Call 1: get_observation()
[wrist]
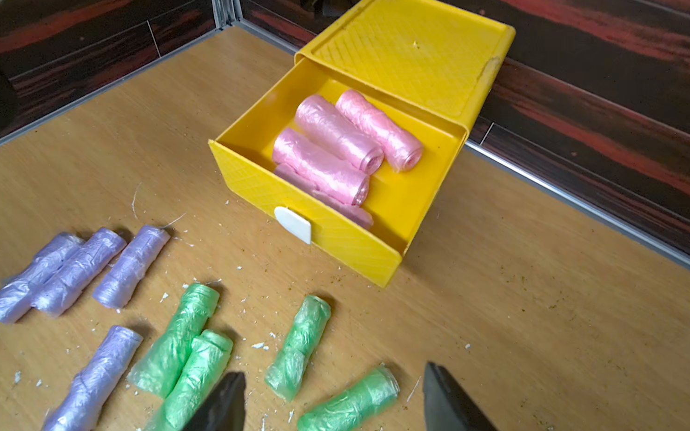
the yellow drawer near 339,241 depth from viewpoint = 26.8 cm
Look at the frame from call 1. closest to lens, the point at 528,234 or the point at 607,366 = the point at 607,366
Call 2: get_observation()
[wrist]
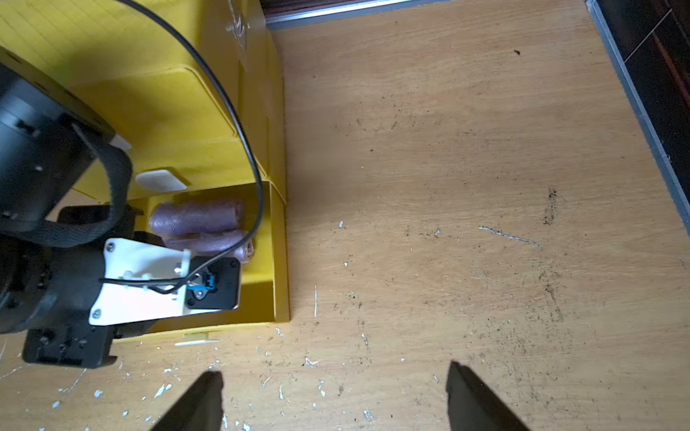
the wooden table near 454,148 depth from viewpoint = 39.4 cm
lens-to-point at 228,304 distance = 20.0 cm
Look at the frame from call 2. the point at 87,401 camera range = 33.4 cm
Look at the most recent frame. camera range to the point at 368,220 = 37.4 cm
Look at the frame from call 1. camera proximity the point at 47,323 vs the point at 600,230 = the point at 47,323
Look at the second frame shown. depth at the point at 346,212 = 37.9 cm
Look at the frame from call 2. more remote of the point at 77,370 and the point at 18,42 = the point at 77,370
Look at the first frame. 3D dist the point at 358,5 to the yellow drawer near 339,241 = 28.3 cm
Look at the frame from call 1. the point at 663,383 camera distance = 41.3 cm
